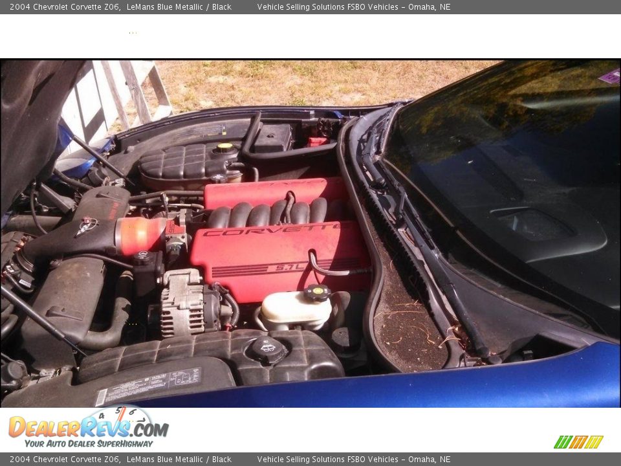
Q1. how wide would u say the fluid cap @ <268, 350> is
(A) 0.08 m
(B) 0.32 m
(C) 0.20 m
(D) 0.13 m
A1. A

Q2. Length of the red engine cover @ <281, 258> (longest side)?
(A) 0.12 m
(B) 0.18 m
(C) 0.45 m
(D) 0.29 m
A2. C

